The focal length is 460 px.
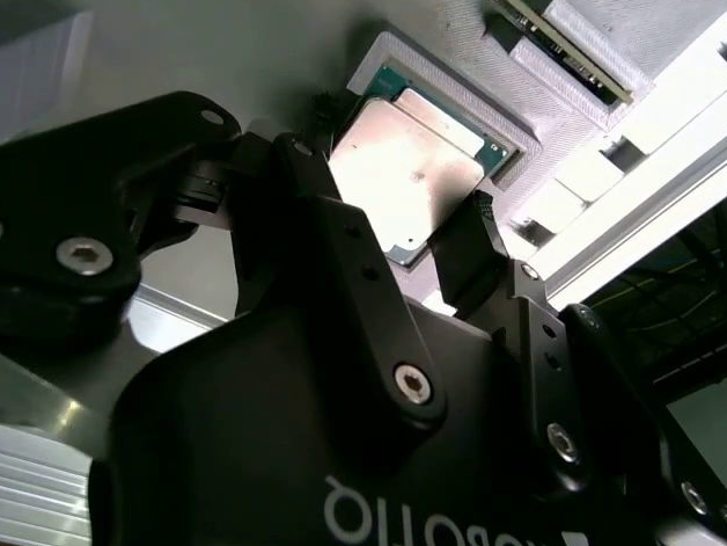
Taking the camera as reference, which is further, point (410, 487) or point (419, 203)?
point (419, 203)

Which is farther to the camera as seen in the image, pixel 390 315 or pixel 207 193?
pixel 207 193

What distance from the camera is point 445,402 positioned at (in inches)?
2.76

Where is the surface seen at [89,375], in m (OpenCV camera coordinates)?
(-0.038, 0.014, 0.062)

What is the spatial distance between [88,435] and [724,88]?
0.616ft

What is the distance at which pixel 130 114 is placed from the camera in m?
0.094

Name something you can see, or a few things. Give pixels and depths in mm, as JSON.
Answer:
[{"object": "cpu", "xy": [415, 167], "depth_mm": 141}]

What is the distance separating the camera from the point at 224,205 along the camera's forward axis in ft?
0.375

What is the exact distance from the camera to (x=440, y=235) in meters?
0.160

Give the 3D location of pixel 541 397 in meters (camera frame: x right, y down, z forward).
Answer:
(0.033, 0.023, 0.084)

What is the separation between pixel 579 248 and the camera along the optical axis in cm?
18.3

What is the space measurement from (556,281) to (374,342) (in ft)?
0.479

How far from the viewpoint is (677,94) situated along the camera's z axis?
143mm

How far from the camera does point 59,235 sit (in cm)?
6.5

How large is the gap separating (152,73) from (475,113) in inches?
3.74

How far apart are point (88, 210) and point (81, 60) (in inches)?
3.51

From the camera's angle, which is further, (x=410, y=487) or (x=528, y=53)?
(x=528, y=53)

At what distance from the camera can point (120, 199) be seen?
77mm
